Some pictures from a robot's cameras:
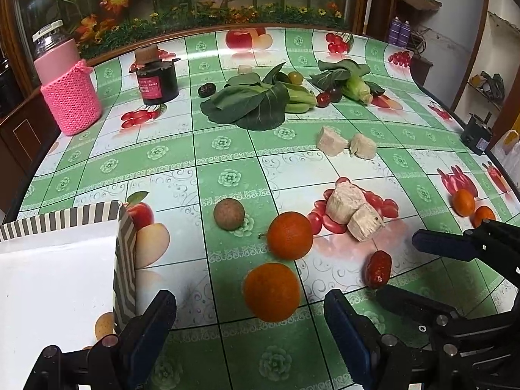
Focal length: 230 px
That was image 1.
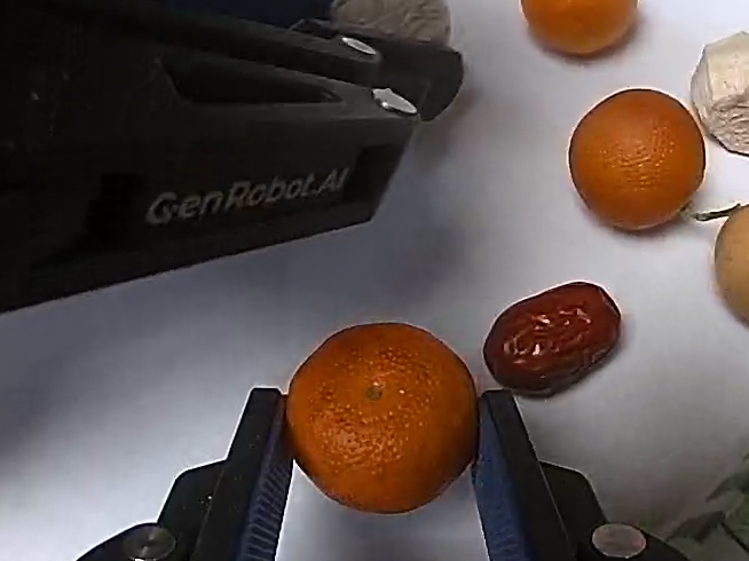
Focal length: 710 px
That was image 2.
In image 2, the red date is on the right.
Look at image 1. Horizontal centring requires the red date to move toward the left.
